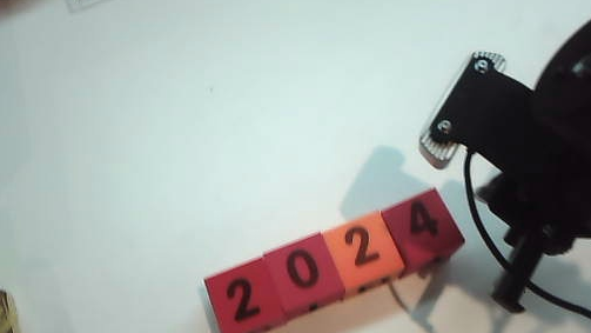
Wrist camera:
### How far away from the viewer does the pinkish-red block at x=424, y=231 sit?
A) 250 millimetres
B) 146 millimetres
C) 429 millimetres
C

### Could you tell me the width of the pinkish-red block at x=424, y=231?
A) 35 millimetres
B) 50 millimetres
B

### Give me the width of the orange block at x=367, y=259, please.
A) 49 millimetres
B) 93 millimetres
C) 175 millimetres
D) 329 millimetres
A

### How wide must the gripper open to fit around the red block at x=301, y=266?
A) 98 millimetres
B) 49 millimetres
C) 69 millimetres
B

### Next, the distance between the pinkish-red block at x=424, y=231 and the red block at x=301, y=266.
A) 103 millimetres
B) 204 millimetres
A

